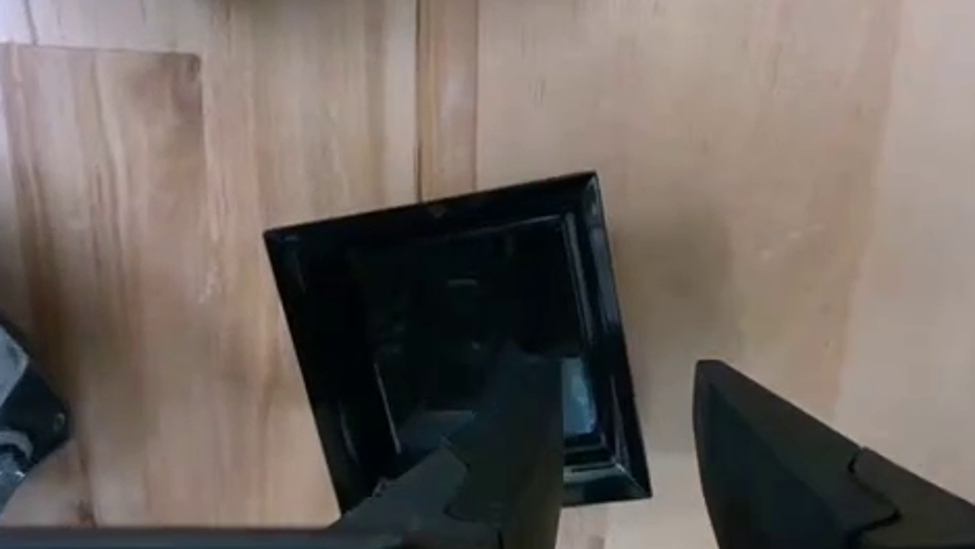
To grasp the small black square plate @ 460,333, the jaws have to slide left.
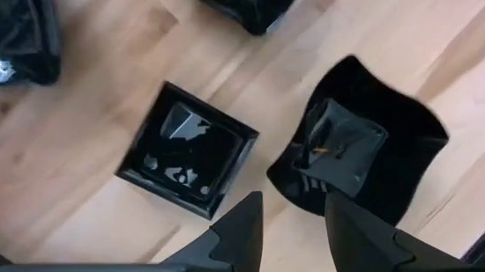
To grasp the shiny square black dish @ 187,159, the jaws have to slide left.
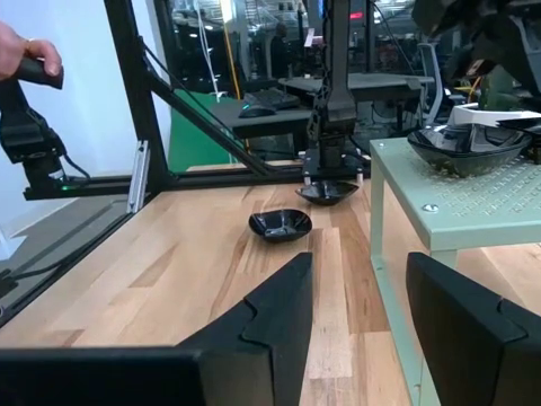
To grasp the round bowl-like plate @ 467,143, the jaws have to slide right.
